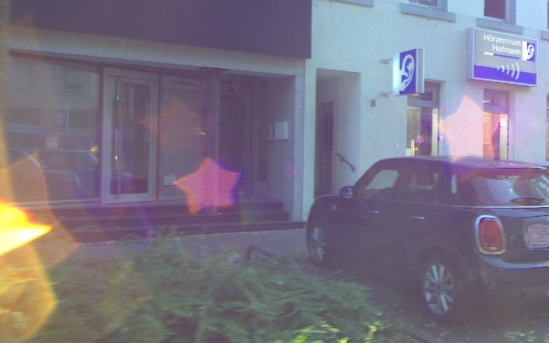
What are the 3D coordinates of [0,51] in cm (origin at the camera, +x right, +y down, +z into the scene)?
(-170, -73, 395)

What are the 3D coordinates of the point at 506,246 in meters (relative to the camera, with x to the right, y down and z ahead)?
(1.98, 0.63, 4.72)

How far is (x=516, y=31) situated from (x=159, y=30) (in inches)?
330

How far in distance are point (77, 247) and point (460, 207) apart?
19.3 ft

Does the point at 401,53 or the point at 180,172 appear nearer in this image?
the point at 401,53

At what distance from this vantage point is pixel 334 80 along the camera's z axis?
12174mm

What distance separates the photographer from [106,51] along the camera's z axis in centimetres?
960

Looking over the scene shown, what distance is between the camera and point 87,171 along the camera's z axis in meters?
10.5

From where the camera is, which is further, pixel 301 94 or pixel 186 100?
pixel 186 100

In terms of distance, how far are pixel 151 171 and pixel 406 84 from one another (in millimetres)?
5009

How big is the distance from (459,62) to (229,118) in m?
5.22

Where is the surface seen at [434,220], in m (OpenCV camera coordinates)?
(1.44, 0.43, 5.07)

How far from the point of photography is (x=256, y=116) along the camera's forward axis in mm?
12561

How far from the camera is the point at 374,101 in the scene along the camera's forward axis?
1159 centimetres

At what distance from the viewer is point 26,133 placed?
974 cm

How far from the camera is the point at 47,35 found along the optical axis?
9258 millimetres

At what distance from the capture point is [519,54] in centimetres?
1291

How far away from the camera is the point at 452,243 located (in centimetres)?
486

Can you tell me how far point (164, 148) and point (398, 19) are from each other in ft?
17.4

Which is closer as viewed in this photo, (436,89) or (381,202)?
(381,202)

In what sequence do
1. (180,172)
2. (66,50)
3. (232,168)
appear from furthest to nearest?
1. (232,168)
2. (180,172)
3. (66,50)

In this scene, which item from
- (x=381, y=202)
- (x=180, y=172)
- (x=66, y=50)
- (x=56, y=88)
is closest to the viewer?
(x=381, y=202)

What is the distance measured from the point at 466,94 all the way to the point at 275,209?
5.08 m
